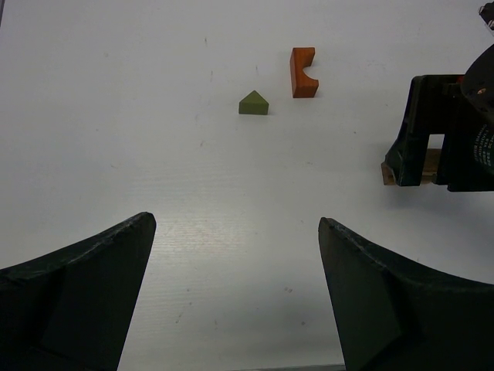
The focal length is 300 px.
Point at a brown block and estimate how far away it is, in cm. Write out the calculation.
Pixel: (304, 86)
Opposite edges: (302, 48), (306, 96)
Apparent span = sqrt((306 - 302)^2 + (96 - 48)^2) = 48 px
True span ≈ 6.3 cm
Depth = focal length * true span / apparent span = 300 * 6.3 / 48 = 39.4 cm
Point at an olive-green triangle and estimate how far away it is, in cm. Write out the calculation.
Pixel: (252, 104)
Opposite edges: (240, 102), (268, 103)
Apparent span = sqrt((268 - 240)^2 + (103 - 102)^2) = 28 px
True span ≈ 3.5 cm
Depth = focal length * true span / apparent span = 300 * 3.5 / 28 = 37.5 cm
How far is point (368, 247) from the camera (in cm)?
10.1
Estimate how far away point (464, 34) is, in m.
0.45
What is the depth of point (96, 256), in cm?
9.6
